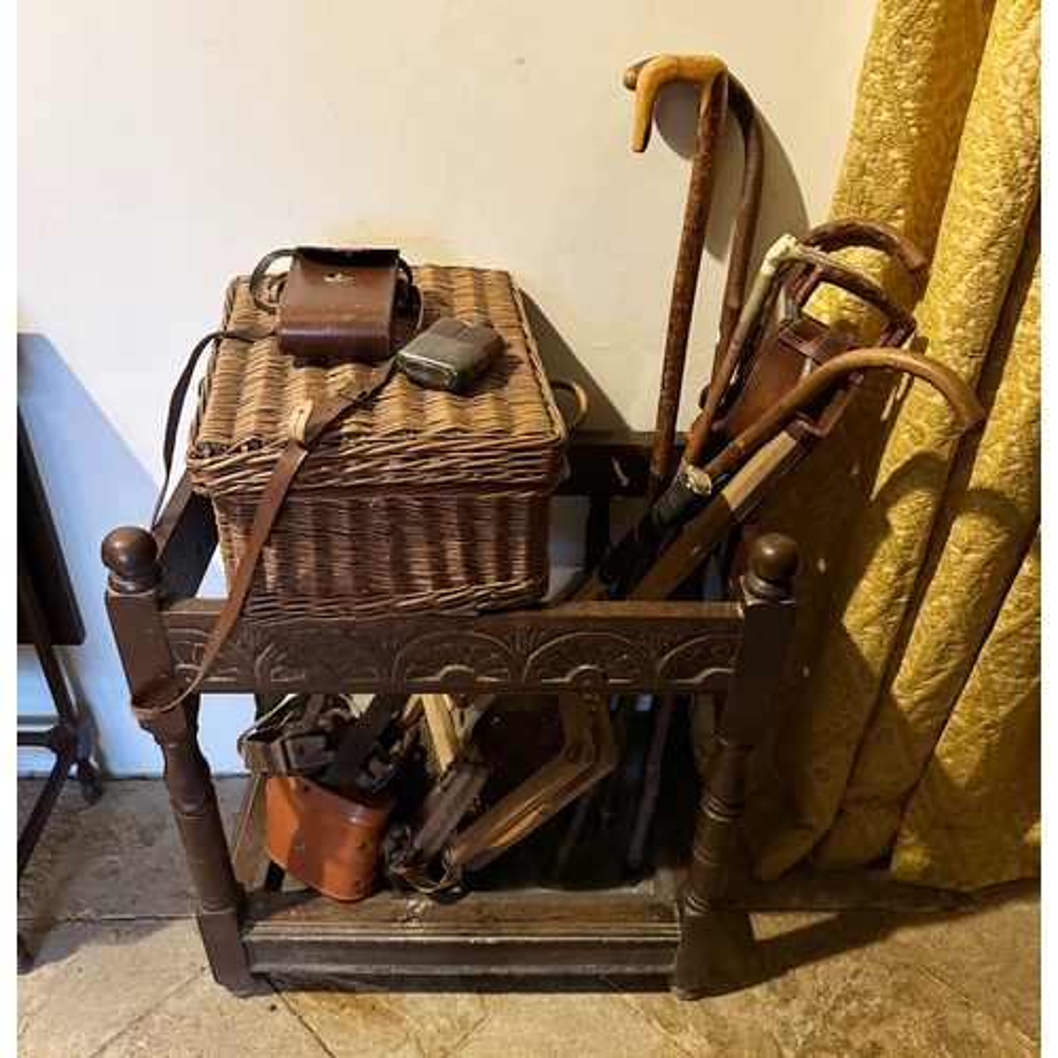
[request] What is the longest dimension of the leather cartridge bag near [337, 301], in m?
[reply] It's 0.18m long.
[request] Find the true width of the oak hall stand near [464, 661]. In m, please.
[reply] I'd put it at 0.71m.
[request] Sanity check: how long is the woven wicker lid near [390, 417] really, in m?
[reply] It comes to about 0.36m.
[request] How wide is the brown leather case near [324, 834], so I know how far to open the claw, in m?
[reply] Best guess: 0.14m.
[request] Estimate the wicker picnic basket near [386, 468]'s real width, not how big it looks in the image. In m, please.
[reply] Just about 0.39m.
